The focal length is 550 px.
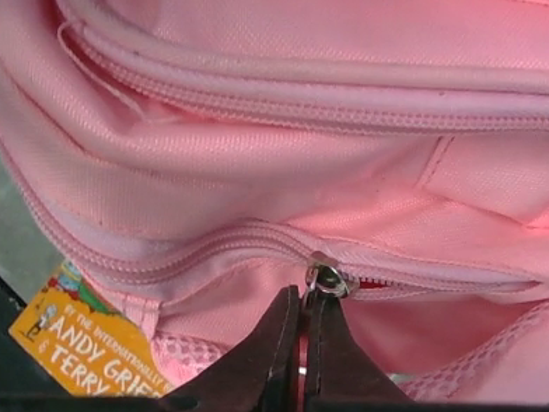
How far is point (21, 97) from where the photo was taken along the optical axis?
0.121m

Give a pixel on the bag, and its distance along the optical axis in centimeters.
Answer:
(399, 67), 10.6 centimeters

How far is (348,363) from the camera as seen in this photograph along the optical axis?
0.090m

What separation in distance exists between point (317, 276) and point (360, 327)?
2.7 cm

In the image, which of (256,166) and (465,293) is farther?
(465,293)

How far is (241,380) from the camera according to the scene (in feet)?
0.275

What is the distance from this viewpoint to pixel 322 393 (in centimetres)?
7.8

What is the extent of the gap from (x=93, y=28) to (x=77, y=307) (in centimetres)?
19.8

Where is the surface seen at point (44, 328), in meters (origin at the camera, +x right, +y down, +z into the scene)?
(-0.115, 0.062, 0.285)

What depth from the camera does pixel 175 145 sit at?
0.374 ft

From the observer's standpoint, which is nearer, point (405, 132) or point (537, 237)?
point (405, 132)

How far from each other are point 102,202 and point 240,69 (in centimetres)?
4.5

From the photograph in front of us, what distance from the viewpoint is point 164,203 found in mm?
126

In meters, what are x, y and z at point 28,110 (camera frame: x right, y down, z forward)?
(-0.051, -0.020, 0.120)

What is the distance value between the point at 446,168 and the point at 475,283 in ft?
0.113

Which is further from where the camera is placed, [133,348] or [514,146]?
[133,348]

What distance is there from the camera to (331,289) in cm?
13.6

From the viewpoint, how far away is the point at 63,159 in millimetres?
122
